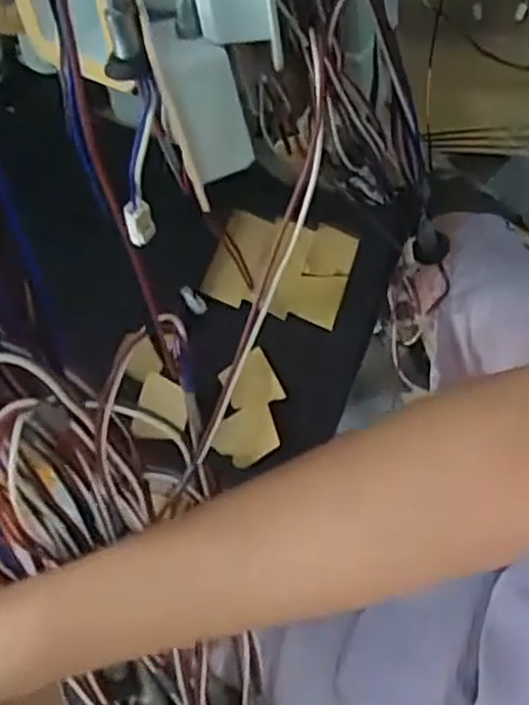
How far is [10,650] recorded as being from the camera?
0.958 ft

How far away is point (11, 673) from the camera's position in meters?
0.290

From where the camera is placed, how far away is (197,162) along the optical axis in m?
0.322

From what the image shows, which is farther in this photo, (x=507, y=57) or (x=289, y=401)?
(x=507, y=57)

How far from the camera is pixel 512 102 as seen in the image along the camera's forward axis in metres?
1.189

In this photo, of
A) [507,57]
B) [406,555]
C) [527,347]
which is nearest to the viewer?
[406,555]

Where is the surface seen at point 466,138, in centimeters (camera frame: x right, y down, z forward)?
(33.8, -35.7, 121.0)

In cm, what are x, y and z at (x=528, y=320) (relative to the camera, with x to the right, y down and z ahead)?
(22.1, -2.7, 59.9)

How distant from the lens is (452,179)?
3.957 ft

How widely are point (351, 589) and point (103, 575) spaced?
99 millimetres

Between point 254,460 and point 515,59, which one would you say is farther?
point 515,59

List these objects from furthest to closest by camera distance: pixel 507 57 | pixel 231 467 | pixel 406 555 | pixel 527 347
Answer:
1. pixel 507 57
2. pixel 527 347
3. pixel 231 467
4. pixel 406 555

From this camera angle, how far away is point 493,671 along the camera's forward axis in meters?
0.364

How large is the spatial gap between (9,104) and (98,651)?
44.0cm

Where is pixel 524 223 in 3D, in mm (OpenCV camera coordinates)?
(458, -227, 1265)

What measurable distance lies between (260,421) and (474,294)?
11.29 inches

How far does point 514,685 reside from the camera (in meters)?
0.355

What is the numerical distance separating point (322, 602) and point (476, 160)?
1062 mm

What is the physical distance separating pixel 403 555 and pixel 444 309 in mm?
401

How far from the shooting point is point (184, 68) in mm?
300

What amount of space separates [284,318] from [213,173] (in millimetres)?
157

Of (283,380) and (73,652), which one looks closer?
(73,652)

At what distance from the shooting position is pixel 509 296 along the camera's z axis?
2.013 feet
